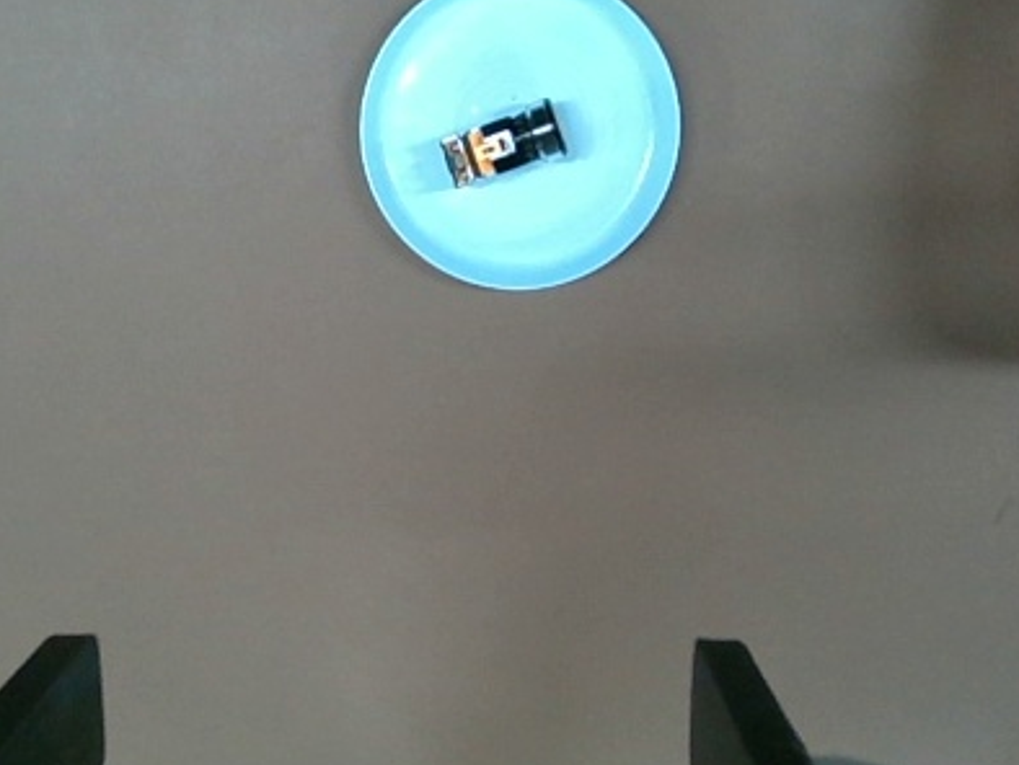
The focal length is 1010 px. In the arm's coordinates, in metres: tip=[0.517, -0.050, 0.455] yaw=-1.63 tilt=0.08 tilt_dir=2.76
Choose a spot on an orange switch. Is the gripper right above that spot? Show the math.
Orange switch: at (505, 151)
Spot straight below the gripper: (464, 291)
Error right in the image ≈ 0.025 m
Error up in the image ≈ 0.086 m
Image right, in the arm's axes = (cos(yaw), sin(yaw)) = (cos(-1.63), sin(-1.63)) = (-0.059, -0.998)
Image up, in the arm's axes = (-sin(yaw), cos(yaw)) = (0.998, -0.059)
Move = error right × image right + error up × image up = 0.025 × (-0.059, -0.998) + 0.086 × (0.998, -0.059) = (0.084, -0.030) m
Goal = tip + move = (0.517, -0.050) + (0.084, -0.030) = (0.601, -0.080) m
Distance to move = √(0.084² + (-0.030)²) = 0.089 m
Lined up (within 0.02 m)? 0.089 ≥ 0.02, so no
